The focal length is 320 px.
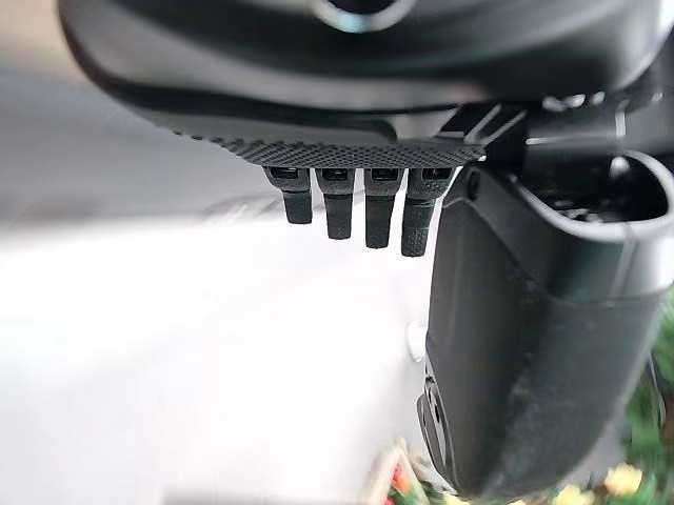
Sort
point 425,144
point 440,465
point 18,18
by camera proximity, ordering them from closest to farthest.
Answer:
1. point 425,144
2. point 440,465
3. point 18,18

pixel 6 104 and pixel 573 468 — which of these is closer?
pixel 573 468

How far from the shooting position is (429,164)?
7.5cm

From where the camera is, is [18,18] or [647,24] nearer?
[647,24]

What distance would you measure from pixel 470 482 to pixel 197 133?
0.101m

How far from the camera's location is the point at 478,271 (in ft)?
0.230

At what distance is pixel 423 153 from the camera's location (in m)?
0.067

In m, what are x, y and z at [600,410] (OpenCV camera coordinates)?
(0.048, 0.029, 0.063)

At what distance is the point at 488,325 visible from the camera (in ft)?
0.225

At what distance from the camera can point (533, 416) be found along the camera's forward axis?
0.065 metres

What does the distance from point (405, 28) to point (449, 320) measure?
6.4 centimetres

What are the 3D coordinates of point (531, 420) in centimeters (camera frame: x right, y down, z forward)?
(3.6, 3.2, 6.6)

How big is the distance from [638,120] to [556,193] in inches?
8.63

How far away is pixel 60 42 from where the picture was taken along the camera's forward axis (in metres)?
0.195

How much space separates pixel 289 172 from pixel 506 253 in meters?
0.070

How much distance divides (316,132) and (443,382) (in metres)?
0.071

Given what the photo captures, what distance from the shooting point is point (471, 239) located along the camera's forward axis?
2.78 inches

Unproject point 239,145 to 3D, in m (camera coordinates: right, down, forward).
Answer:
(-0.024, -0.024, 0.067)

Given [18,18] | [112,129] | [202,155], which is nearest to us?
[18,18]

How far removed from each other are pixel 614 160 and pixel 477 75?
2.8 centimetres

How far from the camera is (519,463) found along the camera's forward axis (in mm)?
72

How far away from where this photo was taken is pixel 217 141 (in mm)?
64

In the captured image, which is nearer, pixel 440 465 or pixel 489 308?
pixel 489 308
